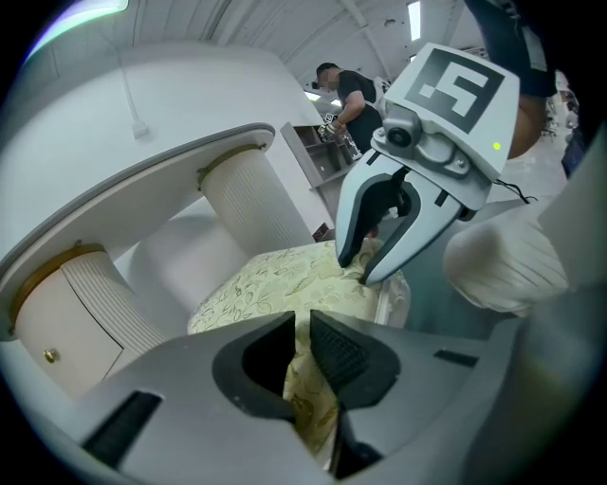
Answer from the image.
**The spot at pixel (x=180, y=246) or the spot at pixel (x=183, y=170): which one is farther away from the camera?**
the spot at pixel (x=180, y=246)

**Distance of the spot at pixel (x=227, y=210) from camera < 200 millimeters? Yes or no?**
no

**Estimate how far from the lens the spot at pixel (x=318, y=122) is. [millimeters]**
1511 millimeters

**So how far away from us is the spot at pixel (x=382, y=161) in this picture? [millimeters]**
106 millimeters

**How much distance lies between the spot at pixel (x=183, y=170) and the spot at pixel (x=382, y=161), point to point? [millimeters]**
465 millimeters

